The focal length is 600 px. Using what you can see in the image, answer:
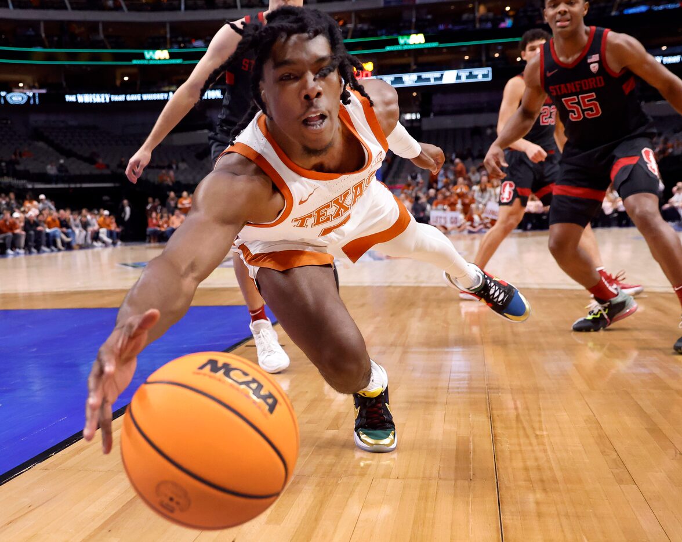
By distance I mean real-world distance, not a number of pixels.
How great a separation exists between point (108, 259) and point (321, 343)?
36.7 ft

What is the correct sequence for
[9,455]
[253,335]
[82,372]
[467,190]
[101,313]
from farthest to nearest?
[467,190] > [101,313] > [253,335] > [82,372] > [9,455]

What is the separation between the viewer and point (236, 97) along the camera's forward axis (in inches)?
128

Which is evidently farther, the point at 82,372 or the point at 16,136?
the point at 16,136

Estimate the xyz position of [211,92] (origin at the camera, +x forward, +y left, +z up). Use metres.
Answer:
(26.22, 5.63, 7.79)

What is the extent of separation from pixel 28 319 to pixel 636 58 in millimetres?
4747

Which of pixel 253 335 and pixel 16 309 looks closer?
pixel 253 335

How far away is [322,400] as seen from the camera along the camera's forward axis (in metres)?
2.71

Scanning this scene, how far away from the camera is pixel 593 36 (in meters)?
3.41

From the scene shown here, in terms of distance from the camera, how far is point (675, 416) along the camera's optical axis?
7.54 feet

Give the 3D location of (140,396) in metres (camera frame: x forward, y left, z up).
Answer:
(1.32, 0.44, -0.27)

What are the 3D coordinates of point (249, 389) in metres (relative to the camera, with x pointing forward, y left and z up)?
(1.37, 0.21, -0.27)

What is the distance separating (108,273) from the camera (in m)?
8.84

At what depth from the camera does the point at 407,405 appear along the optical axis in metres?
2.57

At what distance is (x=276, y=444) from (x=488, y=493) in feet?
2.37

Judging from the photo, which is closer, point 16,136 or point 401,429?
point 401,429

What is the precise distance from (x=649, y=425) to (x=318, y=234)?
4.63 feet

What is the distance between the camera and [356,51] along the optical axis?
27.3m

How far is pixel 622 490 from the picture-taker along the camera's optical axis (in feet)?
5.62

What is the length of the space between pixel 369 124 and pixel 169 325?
1175 millimetres

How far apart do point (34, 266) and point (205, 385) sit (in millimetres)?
10849

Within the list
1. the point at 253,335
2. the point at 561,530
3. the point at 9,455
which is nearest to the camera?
the point at 561,530

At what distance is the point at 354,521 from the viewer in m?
1.60
